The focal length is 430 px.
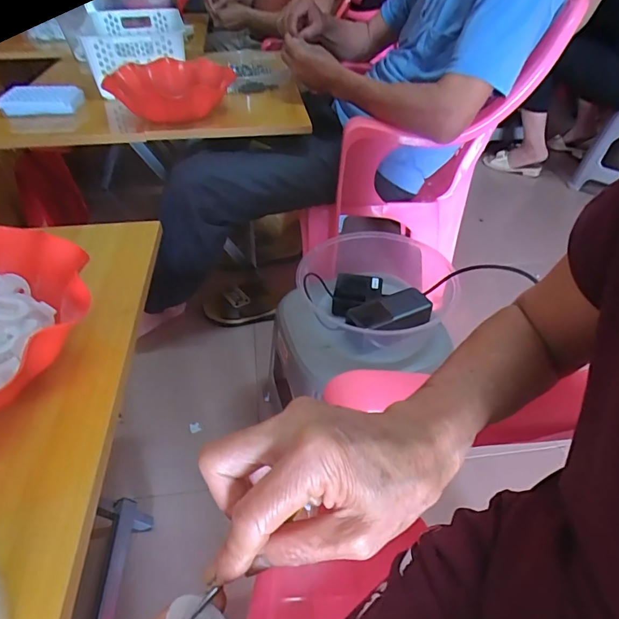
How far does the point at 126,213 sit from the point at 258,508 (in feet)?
5.699

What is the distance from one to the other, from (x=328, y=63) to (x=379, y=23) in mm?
375

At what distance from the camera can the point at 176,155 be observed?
0.916m

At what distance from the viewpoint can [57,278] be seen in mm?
391

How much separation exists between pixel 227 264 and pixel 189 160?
0.436 m

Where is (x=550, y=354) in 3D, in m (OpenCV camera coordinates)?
(0.186, 0.035, 0.329)

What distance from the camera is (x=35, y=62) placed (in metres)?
1.246

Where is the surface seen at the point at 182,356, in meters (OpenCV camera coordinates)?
(-0.303, 0.113, 1.016)

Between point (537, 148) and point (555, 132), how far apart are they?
257mm

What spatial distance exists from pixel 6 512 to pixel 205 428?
596mm

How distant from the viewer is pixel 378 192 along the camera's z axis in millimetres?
939

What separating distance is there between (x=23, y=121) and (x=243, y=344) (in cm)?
61.9

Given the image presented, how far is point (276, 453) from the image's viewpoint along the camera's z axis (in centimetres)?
18.9

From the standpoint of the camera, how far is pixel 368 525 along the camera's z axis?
0.184 m

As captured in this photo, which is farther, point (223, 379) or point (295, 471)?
point (223, 379)

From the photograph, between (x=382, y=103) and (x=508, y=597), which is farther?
(x=382, y=103)

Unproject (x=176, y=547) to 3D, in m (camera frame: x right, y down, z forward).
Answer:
(-0.229, 0.409, 0.726)

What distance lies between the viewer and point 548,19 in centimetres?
74.2

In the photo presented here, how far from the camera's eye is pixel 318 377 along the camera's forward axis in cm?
62.3

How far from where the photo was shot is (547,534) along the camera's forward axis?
0.267 m

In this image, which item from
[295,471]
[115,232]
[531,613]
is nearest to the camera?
[295,471]

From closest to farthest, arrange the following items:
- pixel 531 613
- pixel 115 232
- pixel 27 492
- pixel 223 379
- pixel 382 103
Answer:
pixel 531 613
pixel 27 492
pixel 115 232
pixel 382 103
pixel 223 379
